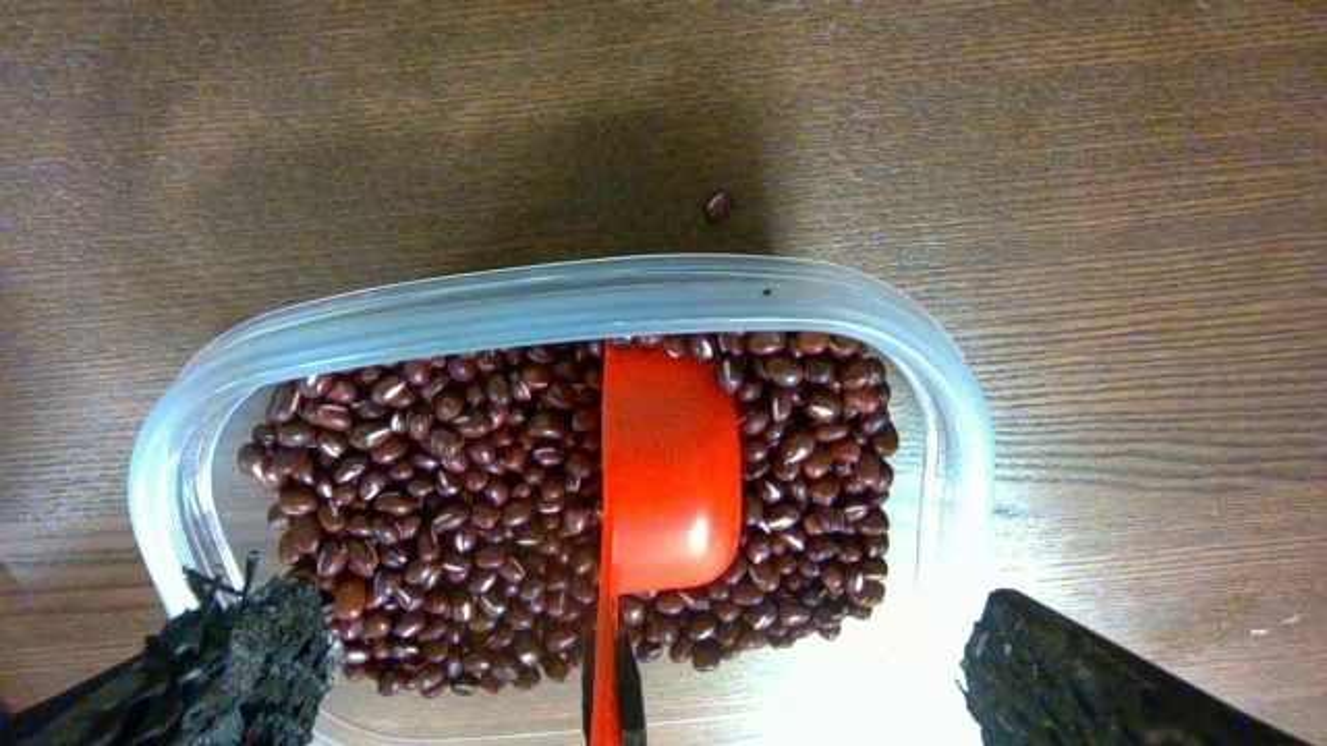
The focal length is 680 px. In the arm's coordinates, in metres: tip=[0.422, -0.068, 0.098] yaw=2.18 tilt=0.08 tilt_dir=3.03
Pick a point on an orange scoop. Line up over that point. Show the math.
Orange scoop: pixel (670, 413)
Going straight down, the gripper lands at: (646, 469)
Offset right in the picture ≈ 0.005 m
Offset up in the picture ≈ 0.009 m
Picture right, in the arm's axes = (cos(yaw), sin(yaw)) = (cos(2.18), sin(2.18)) = (-0.572, 0.820)
Picture up, in the arm's axes = (-sin(yaw), cos(yaw)) = (-0.820, -0.572)
Move = offset right · picture right + offset up · picture up = 0.005 · (-0.572, 0.820) + 0.009 · (-0.820, -0.572) = (-0.010, -0.001) m
New position = tip + move = (0.422, -0.068) + (-0.010, -0.001) = (0.412, -0.069) m
Distance to move = √((-0.010)² + (-0.001)²) = 0.010 m
Lined up before moving (within 0.02 m)? 0.010 < 0.02, so yes
